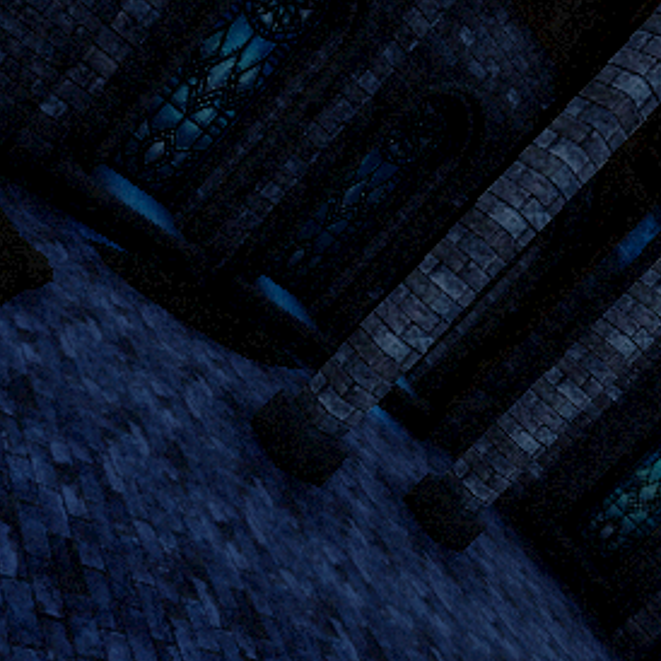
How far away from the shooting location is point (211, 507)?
597 centimetres

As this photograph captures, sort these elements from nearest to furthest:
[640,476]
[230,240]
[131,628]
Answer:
[131,628]
[230,240]
[640,476]

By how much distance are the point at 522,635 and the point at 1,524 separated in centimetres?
728

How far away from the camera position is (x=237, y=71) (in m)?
9.59

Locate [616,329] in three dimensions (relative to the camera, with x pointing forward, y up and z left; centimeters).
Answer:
(973, 8, -335)

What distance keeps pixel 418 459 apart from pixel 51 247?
295 inches

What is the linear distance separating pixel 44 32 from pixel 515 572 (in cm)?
965

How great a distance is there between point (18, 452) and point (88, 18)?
5.42m

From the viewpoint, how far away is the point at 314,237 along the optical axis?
11814 mm

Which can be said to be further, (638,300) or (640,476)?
(640,476)

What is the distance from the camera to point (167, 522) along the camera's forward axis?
209 inches

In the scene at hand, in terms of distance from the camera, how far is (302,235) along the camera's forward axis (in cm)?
1167

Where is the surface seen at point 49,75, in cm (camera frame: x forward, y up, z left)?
(810, 286, 316)

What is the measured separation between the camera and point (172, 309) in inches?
363

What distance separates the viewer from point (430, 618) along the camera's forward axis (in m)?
7.74

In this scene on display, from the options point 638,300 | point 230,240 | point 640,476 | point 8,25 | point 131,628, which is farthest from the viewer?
point 640,476

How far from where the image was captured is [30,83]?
26.4ft

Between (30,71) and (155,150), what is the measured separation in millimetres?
2063

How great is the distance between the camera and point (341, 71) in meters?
9.88

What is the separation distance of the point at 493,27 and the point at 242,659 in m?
8.97

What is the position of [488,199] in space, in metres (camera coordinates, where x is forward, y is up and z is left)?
(7.63, 1.32, -1.49)

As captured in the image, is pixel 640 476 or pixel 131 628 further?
pixel 640 476

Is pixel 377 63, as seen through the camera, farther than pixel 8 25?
Yes
